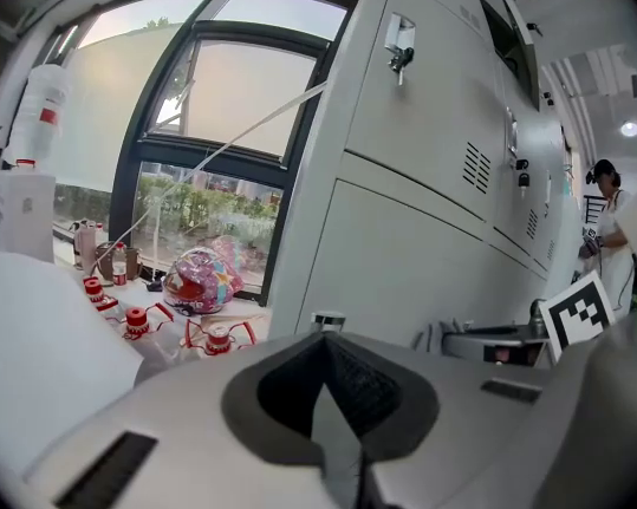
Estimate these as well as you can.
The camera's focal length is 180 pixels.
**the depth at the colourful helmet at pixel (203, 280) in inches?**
Close to 24.5 inches.

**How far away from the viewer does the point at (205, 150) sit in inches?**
27.0 inches.

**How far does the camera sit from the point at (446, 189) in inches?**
I'd say 7.6 inches.

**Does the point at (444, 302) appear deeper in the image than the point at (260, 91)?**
Nope

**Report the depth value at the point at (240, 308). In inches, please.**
Estimated at 31.6 inches.

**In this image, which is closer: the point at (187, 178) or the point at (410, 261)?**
That would be the point at (410, 261).

